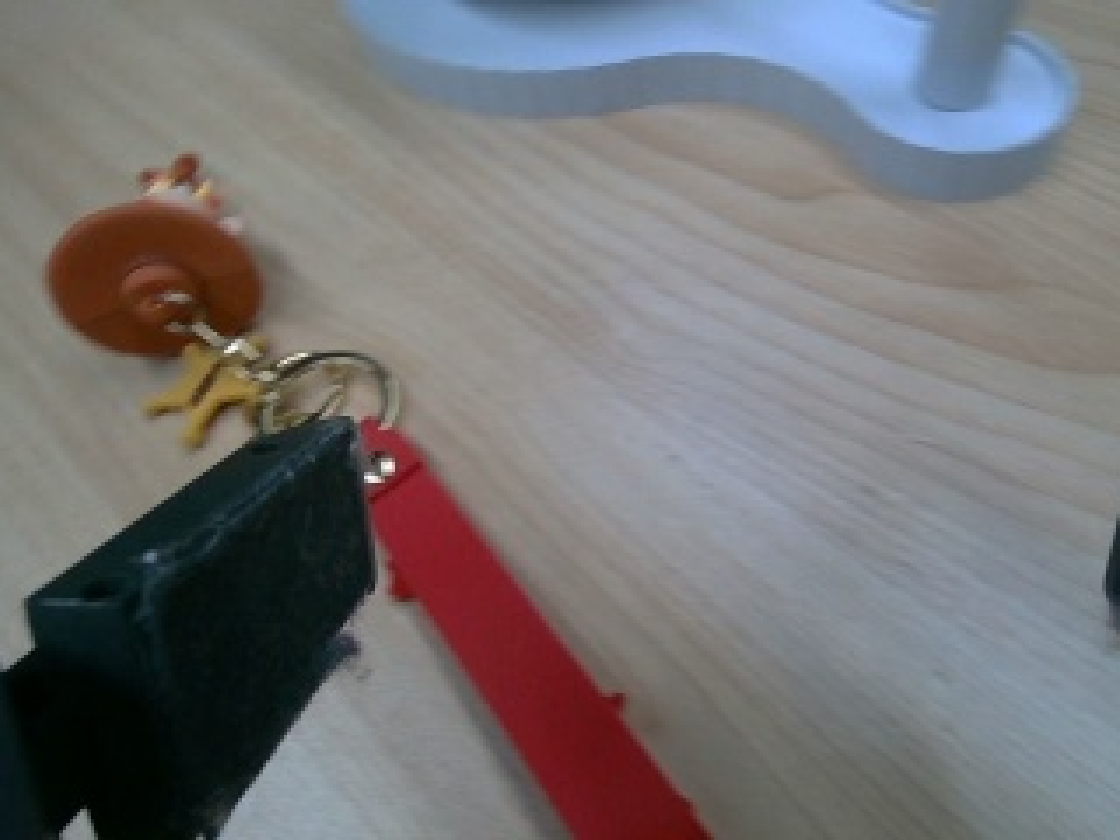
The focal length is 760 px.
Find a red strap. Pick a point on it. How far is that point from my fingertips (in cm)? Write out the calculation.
Where the fingertips would meet: at (731, 463), depth ≈ 11.2 cm
Red strap: at (614, 796), depth ≈ 11.8 cm
Ahead = object depth - fingertip depth = 11.8 - 11.2 = 0.6 cm
Right of the fingertips ≈ -1.8 cm
Down from the fingertips ≈ 5.2 cm
Total distance = √(ahead² + right² + down²) = √(0.6² + (-1.8)² + 5.2²) = 5.5 cm
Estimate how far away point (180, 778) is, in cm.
6.0
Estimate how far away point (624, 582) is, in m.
0.146
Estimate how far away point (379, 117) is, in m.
0.227
